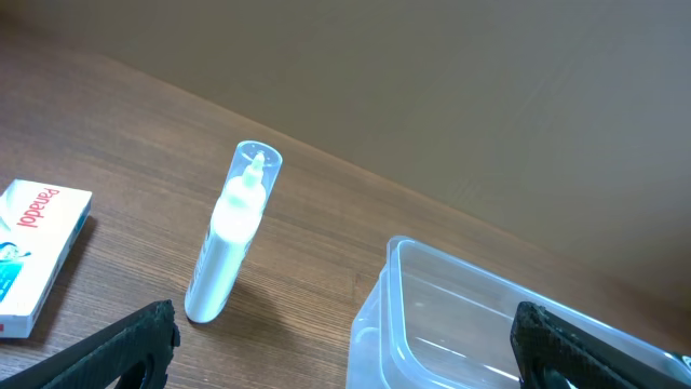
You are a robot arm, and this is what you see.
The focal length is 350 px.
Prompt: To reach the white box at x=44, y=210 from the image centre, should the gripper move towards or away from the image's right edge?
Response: Away from.

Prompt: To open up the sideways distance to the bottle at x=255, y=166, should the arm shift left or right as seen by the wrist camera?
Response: Right.

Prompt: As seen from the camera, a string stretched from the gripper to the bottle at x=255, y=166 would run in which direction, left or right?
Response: Left.

